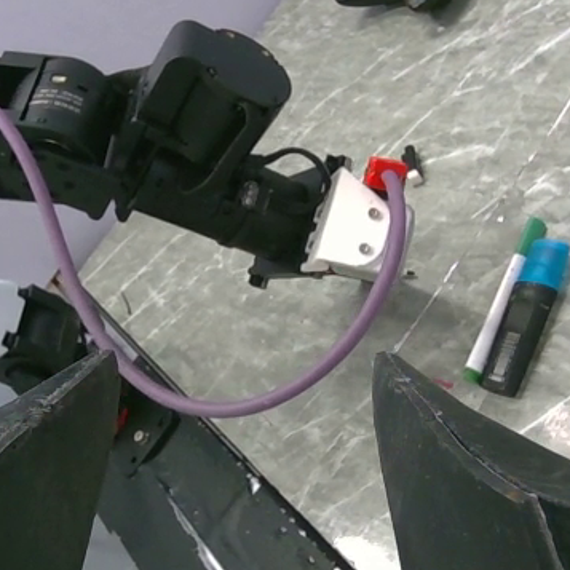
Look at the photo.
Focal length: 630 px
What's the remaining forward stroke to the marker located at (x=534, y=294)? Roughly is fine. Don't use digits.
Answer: Seventeen centimetres
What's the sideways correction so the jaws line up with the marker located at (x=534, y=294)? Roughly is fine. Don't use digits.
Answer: Seventeen centimetres to the right
